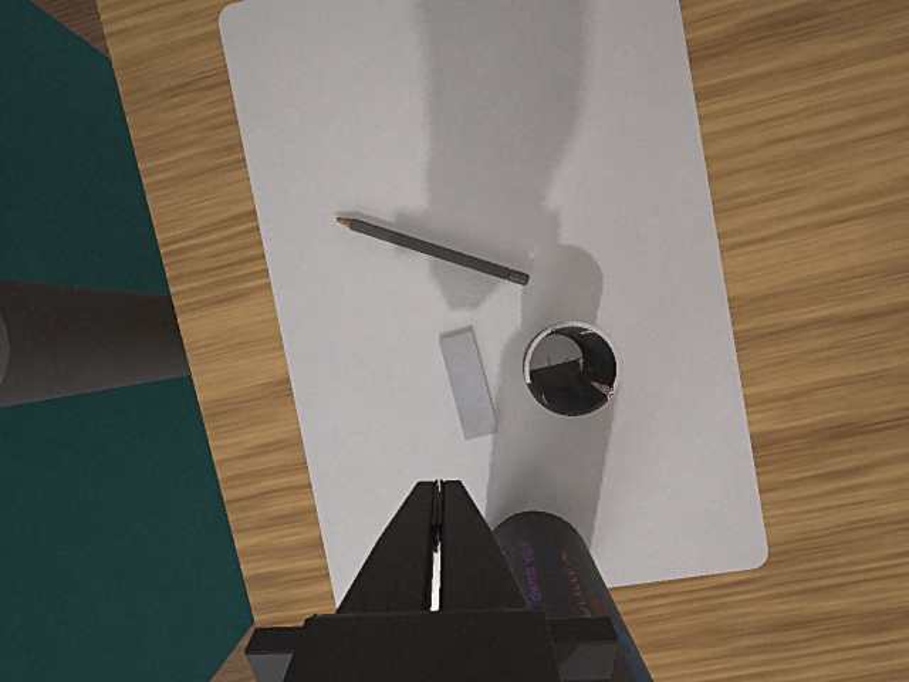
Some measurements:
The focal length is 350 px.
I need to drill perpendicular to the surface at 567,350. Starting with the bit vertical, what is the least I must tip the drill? Approximately 1 degree
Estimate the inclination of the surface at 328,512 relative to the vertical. Approximately 90 degrees
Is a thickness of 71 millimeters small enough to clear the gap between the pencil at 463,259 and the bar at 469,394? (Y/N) N
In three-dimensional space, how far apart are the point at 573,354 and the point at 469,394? Approximately 66 millimeters
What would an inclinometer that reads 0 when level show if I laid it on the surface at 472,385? Approximately 0 degrees
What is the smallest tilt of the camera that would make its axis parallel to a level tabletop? Approximately 86 degrees
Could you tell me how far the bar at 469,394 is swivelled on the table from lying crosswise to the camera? Approximately 75 degrees
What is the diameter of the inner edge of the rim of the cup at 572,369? Approximately 42 millimeters
